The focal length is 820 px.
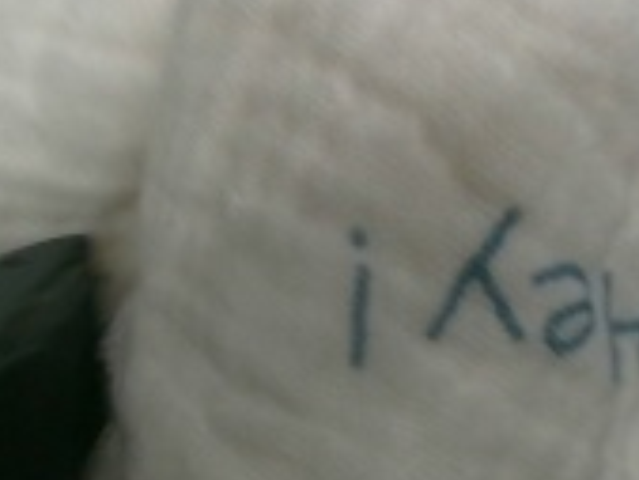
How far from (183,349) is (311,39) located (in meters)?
0.038

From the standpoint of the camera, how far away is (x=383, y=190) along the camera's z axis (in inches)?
3.52

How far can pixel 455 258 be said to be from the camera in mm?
89

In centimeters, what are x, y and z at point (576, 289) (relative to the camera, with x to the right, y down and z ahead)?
(2.9, 0.6, 9.0)

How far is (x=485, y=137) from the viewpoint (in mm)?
88

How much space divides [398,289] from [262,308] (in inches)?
0.62

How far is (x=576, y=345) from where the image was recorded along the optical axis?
90 mm

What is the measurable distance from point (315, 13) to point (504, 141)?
0.082ft

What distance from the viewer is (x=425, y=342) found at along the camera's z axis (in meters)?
0.090

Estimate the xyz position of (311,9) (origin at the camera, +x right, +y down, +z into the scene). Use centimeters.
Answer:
(-0.1, -2.5, 9.2)

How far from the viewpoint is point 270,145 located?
0.093 metres

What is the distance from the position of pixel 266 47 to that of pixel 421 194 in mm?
24

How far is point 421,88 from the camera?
89mm

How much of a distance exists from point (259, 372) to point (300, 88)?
1.26 inches

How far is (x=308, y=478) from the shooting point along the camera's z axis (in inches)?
3.57

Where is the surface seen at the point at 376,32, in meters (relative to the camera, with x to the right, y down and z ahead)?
(0.006, -0.022, 0.090)

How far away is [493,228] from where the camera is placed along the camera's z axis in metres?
0.089
